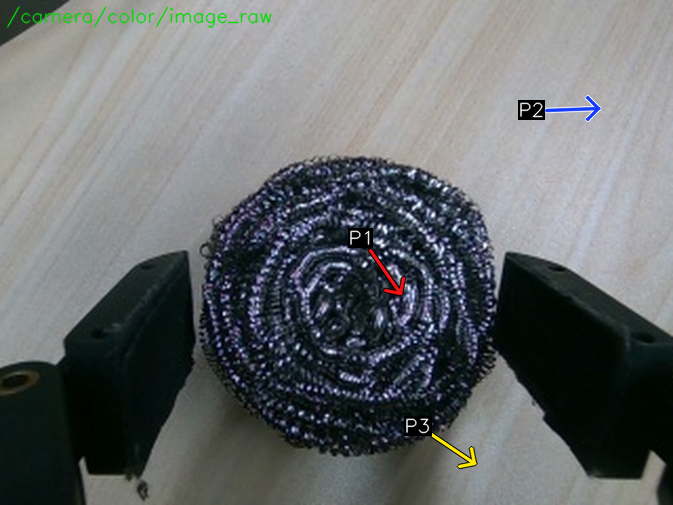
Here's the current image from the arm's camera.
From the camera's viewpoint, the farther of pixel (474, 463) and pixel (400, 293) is pixel (474, 463).
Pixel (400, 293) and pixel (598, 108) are 4 in apart.
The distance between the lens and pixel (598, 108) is 5 in.
